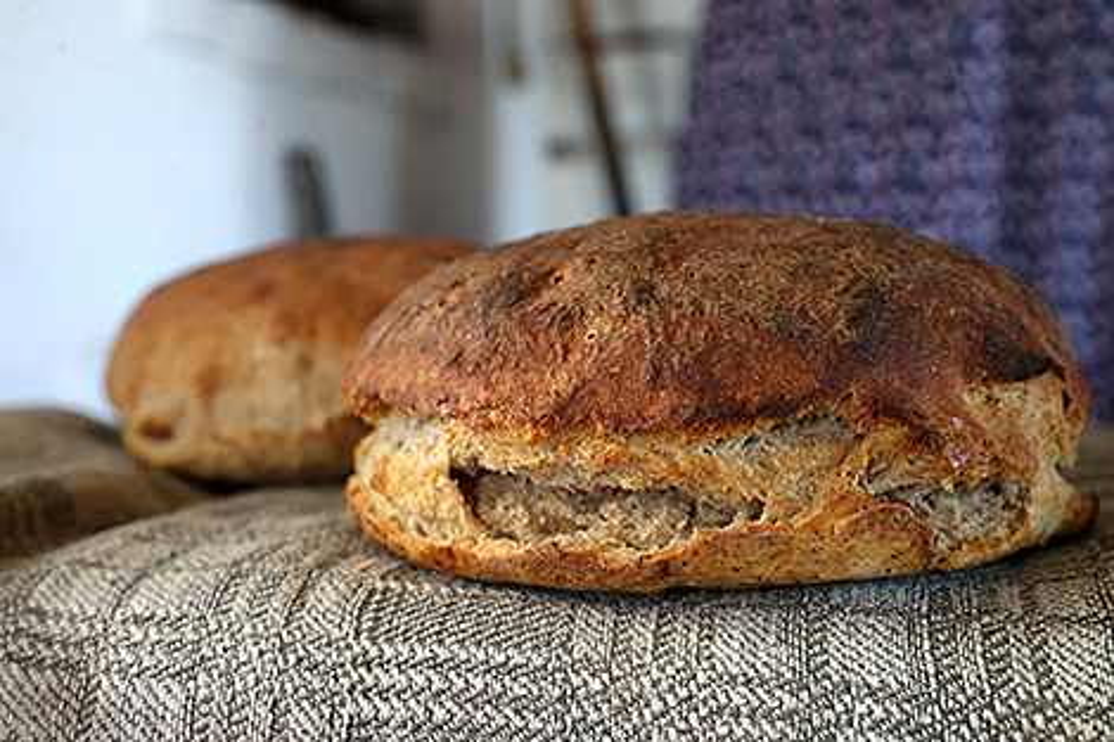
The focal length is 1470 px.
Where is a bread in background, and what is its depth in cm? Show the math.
Location: (259, 356)
Edge pixels: (126, 446), (453, 242)
Apparent size = sqrt((453 - 126)^2 + (446 - 242)^2) = 385 px
Physical size ≈ 20.0 cm
Depth = focal length * physical size / apparent size = 1470 * 20.0 / 385 = 76.4 cm
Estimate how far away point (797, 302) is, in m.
0.513
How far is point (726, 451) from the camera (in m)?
0.511
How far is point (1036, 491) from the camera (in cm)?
52.9
